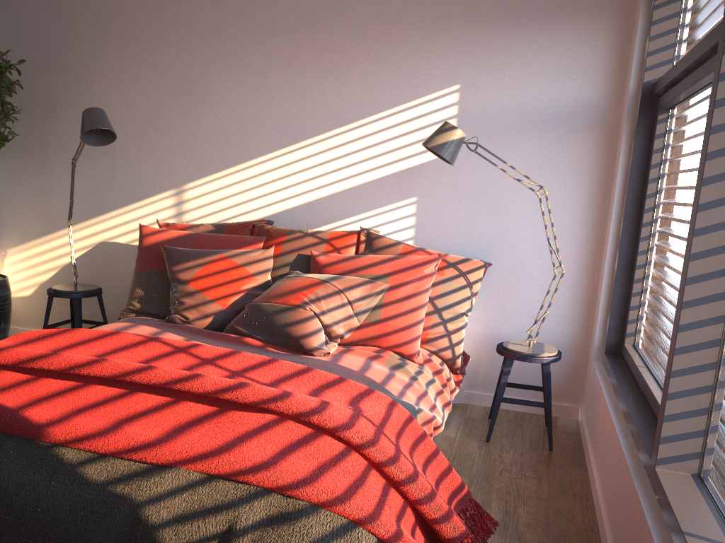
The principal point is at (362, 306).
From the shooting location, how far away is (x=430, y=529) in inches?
77.2

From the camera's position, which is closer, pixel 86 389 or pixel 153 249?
pixel 86 389

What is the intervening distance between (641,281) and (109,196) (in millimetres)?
3372

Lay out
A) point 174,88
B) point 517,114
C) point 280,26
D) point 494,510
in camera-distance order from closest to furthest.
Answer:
point 494,510, point 517,114, point 280,26, point 174,88

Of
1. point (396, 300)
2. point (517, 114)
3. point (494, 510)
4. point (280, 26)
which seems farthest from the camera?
point (280, 26)

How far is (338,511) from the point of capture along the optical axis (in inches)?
66.7

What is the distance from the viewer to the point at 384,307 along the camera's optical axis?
122 inches

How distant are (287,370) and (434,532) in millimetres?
764

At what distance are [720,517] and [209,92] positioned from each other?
353 centimetres

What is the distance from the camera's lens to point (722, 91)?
1.72m

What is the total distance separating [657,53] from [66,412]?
3.03 metres

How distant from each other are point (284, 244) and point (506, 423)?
1623mm

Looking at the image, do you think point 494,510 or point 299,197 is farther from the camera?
point 299,197

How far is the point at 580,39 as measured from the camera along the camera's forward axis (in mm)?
3343

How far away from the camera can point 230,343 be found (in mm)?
2919

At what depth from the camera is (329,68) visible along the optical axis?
3.72 m

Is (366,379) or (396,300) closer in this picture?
(366,379)

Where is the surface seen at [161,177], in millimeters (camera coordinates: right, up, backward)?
(-1327, 850, -4131)

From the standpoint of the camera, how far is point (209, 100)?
3952 millimetres

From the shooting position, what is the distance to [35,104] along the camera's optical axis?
429 cm

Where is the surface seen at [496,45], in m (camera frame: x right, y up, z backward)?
(0.74, 1.44, -3.46)

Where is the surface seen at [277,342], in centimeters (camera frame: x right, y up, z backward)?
(-39, -17, -288)

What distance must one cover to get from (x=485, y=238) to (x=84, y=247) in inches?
108
